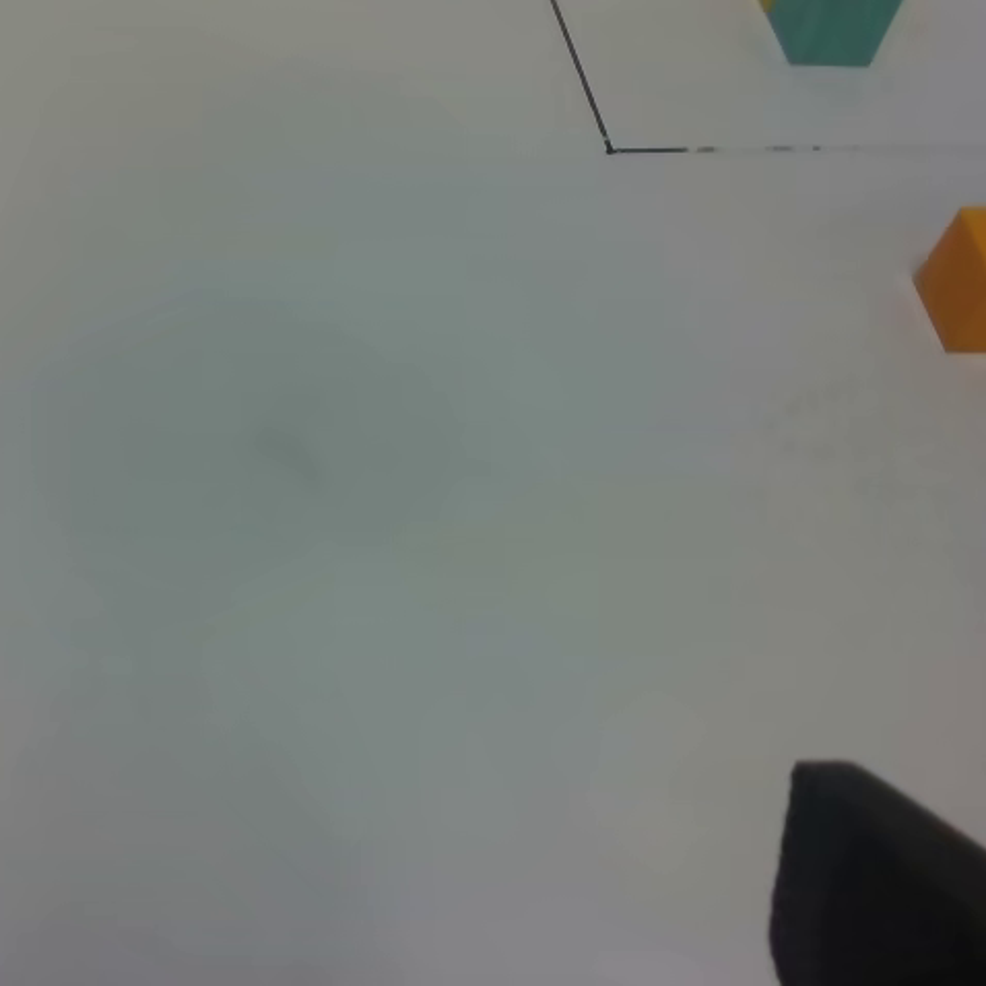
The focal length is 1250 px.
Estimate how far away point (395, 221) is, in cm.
50.2
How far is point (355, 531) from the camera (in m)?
0.416
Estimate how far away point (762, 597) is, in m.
0.415
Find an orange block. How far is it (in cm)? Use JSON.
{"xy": [960, 277], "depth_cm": 48.1}
